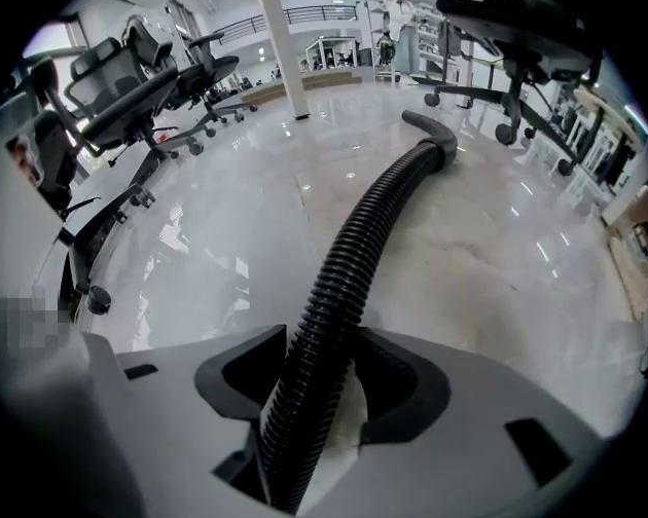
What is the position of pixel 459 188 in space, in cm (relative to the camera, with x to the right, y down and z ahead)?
(18.4, -9.4, 16.1)

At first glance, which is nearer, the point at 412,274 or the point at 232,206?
the point at 412,274

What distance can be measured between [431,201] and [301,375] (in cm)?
20.8

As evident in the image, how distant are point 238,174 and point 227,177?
28 mm

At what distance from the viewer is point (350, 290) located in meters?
0.092

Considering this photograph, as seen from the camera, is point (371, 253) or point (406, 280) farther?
point (406, 280)

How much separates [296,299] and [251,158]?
34.7 cm

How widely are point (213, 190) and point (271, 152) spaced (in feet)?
0.491

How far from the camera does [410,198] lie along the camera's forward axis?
0.161 meters

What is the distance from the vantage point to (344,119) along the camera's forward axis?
0.352m

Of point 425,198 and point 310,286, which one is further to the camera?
point 425,198

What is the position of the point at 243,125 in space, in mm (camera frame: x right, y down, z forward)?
(-434, -718, 620)

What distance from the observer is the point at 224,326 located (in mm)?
124

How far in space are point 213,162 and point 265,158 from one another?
0.797ft

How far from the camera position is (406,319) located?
0.347 ft

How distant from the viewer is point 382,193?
0.109 meters

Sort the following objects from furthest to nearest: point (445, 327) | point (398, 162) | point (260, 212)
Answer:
1. point (260, 212)
2. point (398, 162)
3. point (445, 327)

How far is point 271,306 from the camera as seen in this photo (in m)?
0.128

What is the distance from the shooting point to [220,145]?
481 millimetres

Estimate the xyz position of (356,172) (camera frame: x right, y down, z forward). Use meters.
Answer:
(0.047, -0.124, 0.202)

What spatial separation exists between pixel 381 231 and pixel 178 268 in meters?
0.255

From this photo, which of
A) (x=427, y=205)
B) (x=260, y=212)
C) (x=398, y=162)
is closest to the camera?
(x=398, y=162)

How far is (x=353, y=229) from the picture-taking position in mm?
102
